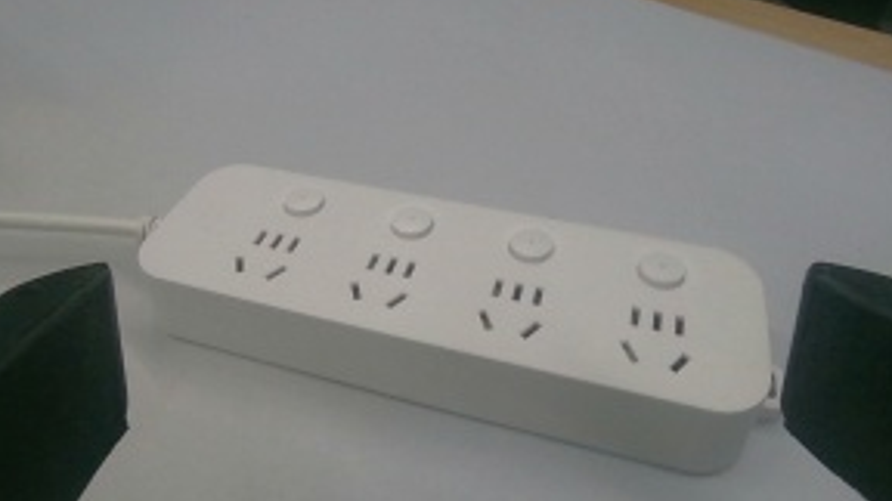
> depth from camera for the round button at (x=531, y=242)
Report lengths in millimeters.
226 millimeters
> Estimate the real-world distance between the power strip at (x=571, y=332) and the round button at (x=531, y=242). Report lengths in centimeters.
4.0 centimeters
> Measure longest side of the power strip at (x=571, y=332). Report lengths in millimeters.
199 millimeters
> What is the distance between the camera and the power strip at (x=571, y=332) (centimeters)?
19.6 centimeters
